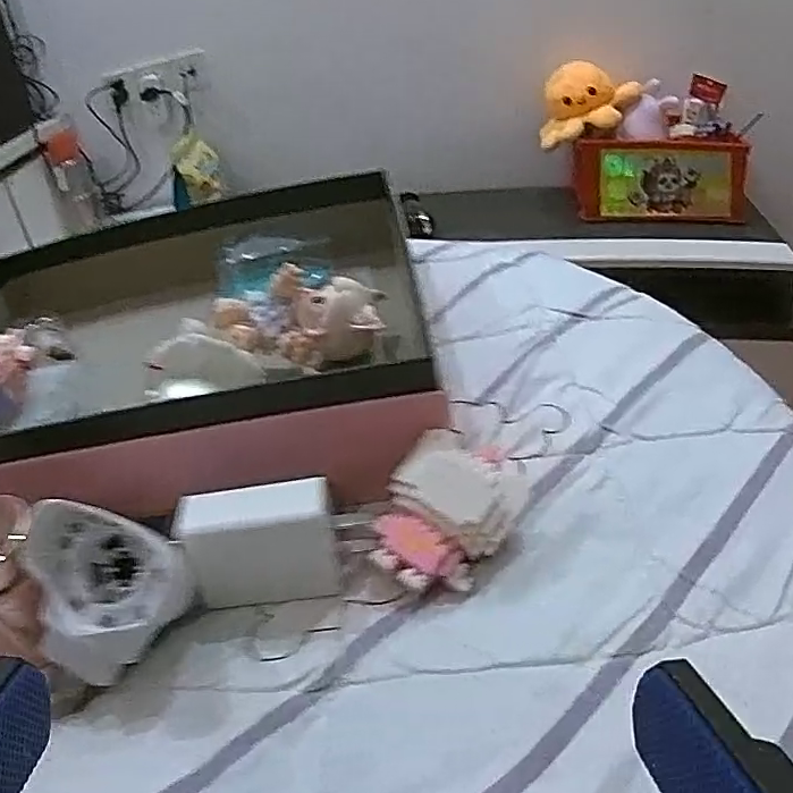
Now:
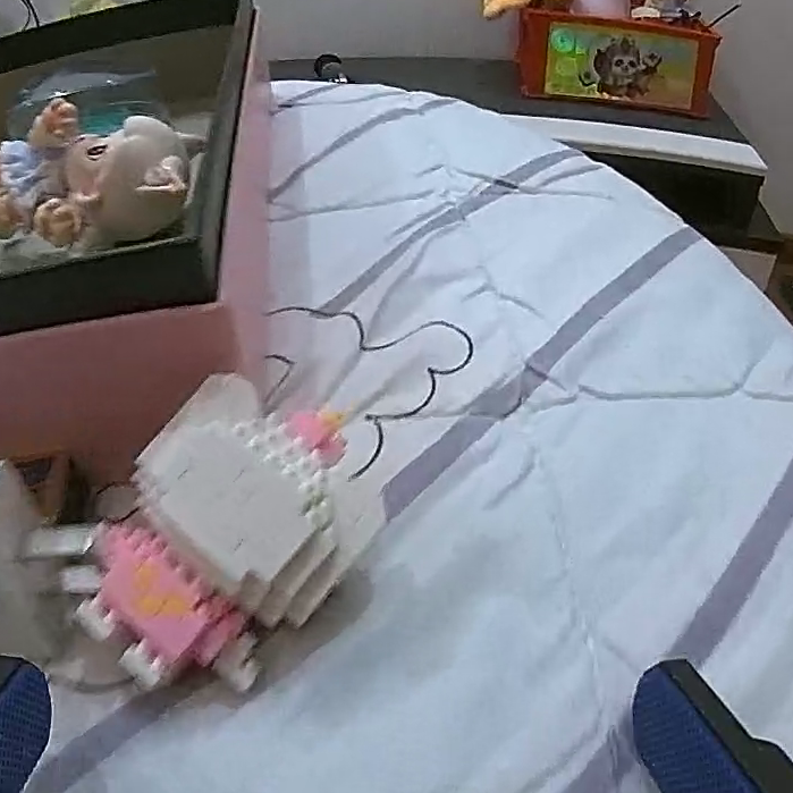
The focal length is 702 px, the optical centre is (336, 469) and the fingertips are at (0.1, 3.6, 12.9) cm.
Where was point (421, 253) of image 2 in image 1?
[531, 364]
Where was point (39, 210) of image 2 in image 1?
[282, 338]
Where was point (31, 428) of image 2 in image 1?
[307, 463]
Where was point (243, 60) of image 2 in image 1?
[401, 233]
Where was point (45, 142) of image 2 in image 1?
[281, 293]
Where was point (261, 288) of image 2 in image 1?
[443, 387]
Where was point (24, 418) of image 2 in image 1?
[310, 460]
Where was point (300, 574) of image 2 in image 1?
[491, 523]
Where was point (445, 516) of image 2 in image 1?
[562, 505]
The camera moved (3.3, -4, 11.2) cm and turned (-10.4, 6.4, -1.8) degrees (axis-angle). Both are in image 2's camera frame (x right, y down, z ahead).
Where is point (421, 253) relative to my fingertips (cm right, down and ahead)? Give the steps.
Match in image 1: (531, 364)
Lens distortion: too large to triangulate
Estimated depth ≈ 19.9 cm
Right of the camera ≈ 2.5 cm
Down from the camera ≈ -6.4 cm
Offset = (right, down, depth) - fingertips = (2.5, -6.4, 19.9) - (0.1, 3.6, 12.9) = (2.4, -10.0, 7.0) cm
Between the fingers? no
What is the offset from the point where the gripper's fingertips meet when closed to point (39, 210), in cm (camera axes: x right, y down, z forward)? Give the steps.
Match in image 1: (282, 338)
Lens distortion: too large to triangulate
Estimated depth ≈ 18.9 cm
Right of the camera ≈ -9.0 cm
Down from the camera ≈ -7.9 cm
Offset = (right, down, depth) - fingertips = (-9.0, -7.9, 18.9) - (0.1, 3.6, 12.9) = (-9.1, -11.5, 6.0) cm
Between the fingers? no
